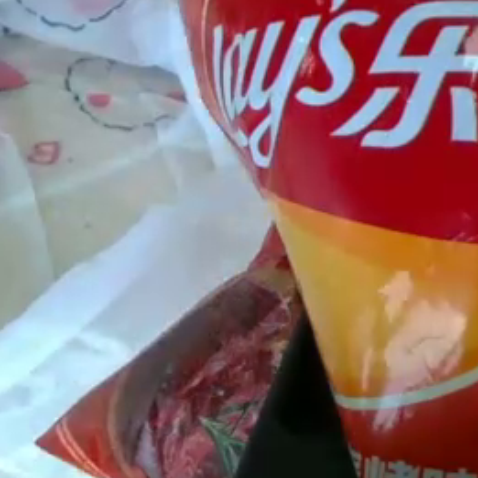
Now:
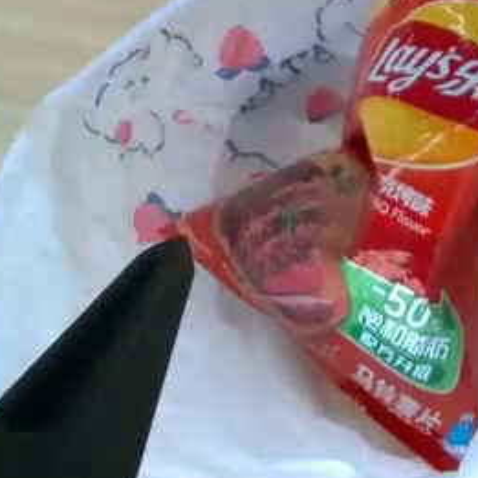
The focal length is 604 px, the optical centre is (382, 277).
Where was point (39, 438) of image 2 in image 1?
on the gripper
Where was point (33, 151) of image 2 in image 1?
out of view
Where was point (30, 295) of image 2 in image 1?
out of view
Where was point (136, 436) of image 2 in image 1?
on the gripper
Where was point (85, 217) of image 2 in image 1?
out of view
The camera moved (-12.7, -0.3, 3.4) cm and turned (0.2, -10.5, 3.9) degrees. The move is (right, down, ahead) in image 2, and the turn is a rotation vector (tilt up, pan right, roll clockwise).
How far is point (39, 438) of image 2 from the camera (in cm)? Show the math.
Same point in image 1: it moves with the camera, so can't triangulate
Estimated depth ≈ 7.0 cm
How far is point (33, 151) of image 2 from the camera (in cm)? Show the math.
Same point in image 1: out of view, so can't triangulate
Estimated depth ≈ 22.7 cm
